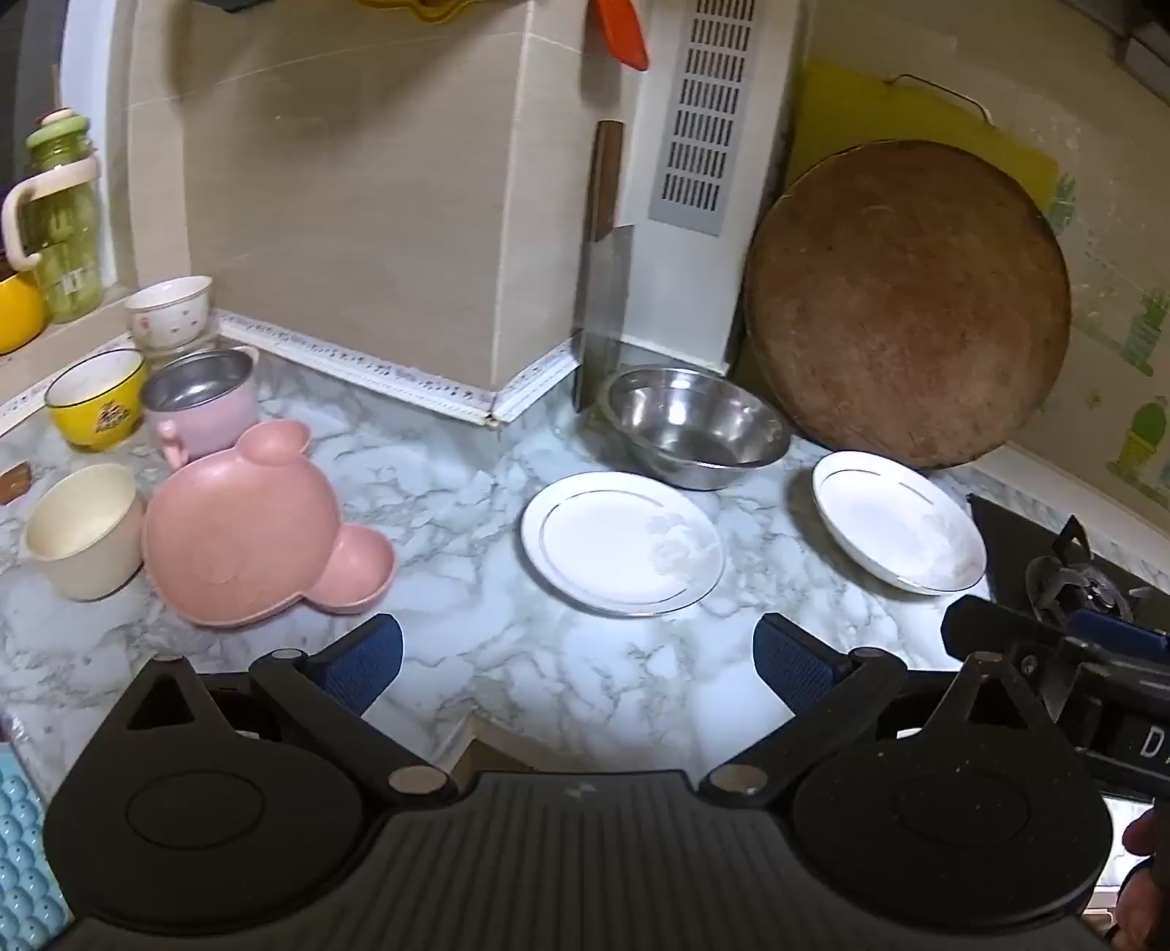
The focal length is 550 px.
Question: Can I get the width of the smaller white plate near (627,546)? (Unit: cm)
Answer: ~15.6 centimeters

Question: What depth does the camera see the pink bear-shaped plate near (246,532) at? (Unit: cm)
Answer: ~36.6 centimeters

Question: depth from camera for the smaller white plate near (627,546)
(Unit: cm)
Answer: ~42.0 centimeters

